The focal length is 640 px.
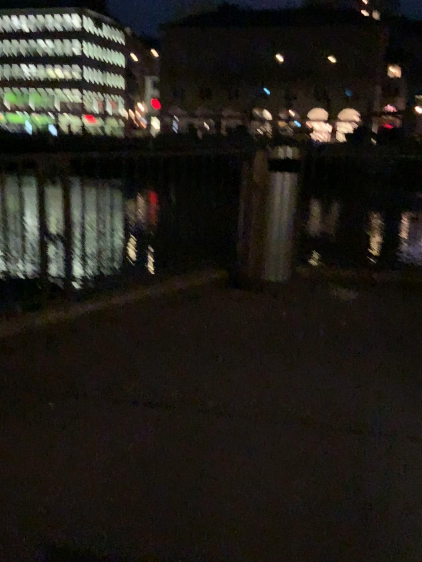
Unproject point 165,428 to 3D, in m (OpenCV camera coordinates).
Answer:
(-0.20, 0.66, 2.84)

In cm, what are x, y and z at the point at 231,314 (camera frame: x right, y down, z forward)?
(15, 24, 457)

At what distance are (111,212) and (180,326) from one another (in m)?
0.94

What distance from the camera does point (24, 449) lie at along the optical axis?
2.65m

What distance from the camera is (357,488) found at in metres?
2.42

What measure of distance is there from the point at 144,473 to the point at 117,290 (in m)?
2.33

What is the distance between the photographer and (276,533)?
2159 mm

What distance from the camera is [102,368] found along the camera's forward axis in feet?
11.7

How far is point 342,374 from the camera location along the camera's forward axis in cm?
356

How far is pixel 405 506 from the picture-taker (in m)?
2.30

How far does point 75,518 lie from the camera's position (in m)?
2.23

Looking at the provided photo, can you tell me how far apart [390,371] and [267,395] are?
0.84 meters

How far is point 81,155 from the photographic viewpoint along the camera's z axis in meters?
4.12

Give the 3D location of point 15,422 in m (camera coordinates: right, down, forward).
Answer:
(-0.89, 0.64, 2.87)

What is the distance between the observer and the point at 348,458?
263 centimetres
